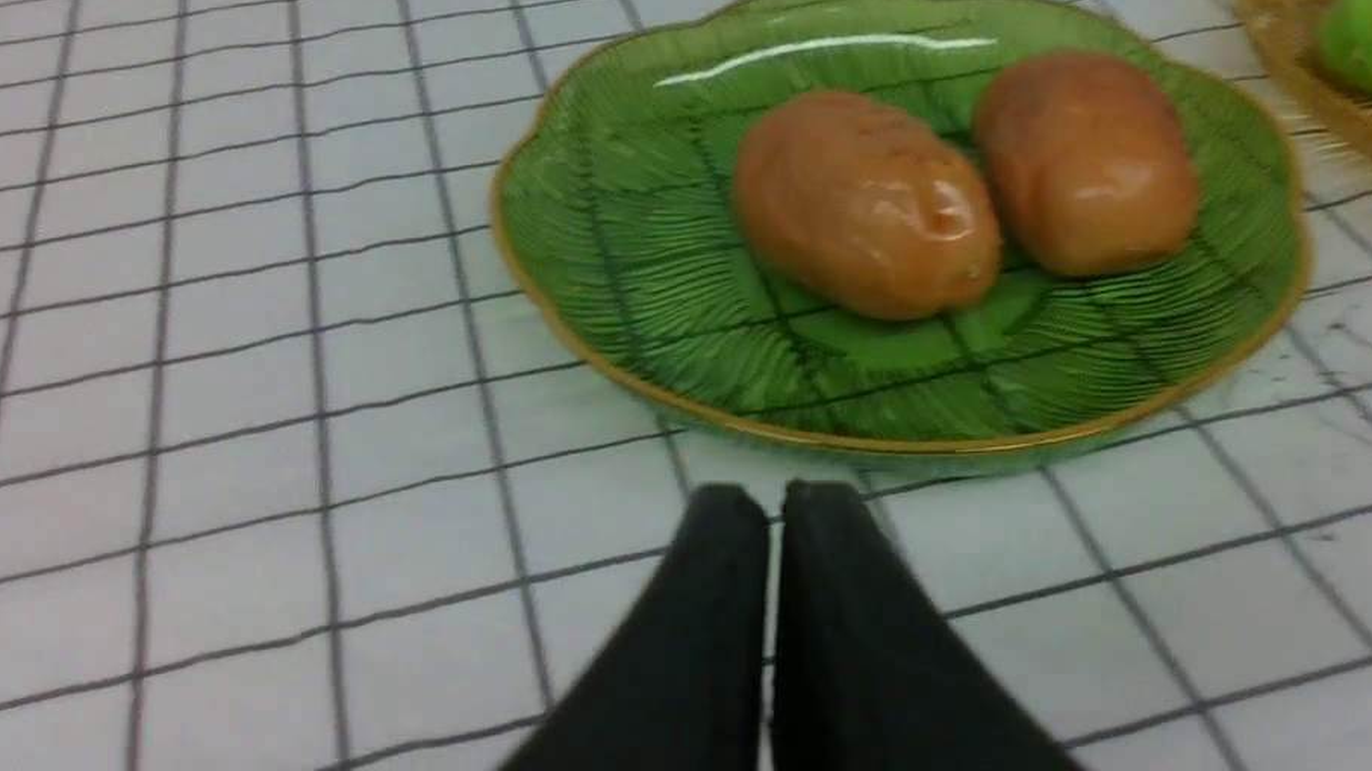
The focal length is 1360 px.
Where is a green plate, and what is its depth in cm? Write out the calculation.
Location: (1003, 387)
Edge pixels: (492, 199), (1309, 255)
Span in pixels = sqrt((1309 - 492)**2 + (255 - 199)**2) = 819 px
True span ~ 24.2 cm
Depth = focal length * true span / span in pixels = 1360 * 24.2 / 819 = 40.2 cm
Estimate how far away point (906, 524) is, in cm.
36.4
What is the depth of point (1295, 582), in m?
0.344
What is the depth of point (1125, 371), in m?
0.401
